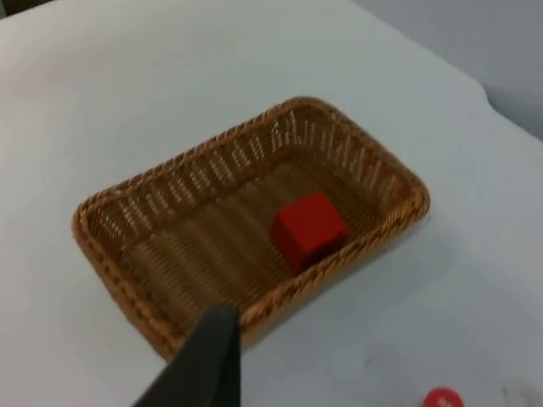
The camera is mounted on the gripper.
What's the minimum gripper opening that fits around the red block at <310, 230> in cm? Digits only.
6.6

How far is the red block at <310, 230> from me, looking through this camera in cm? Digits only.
55.8

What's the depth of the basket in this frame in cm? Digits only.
61.1

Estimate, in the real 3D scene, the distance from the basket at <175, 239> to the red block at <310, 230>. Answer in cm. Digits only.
13.9

